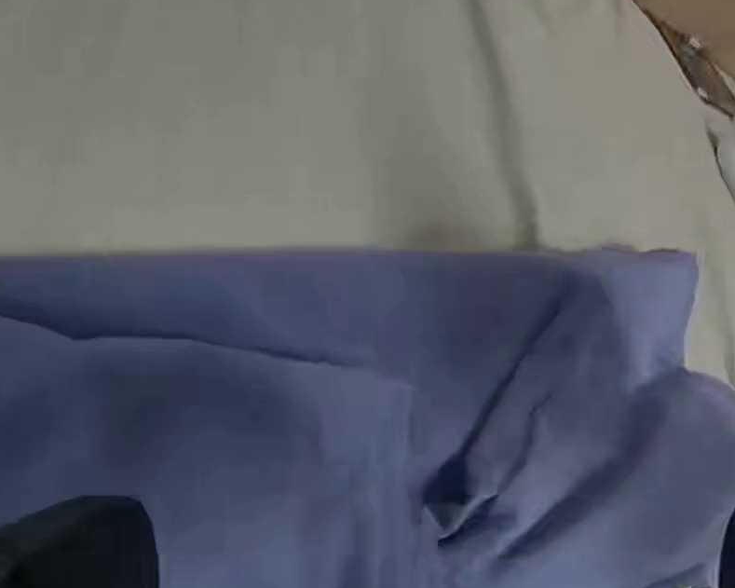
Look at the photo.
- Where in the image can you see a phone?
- Not in this picture
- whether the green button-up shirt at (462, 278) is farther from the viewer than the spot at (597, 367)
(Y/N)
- Not found
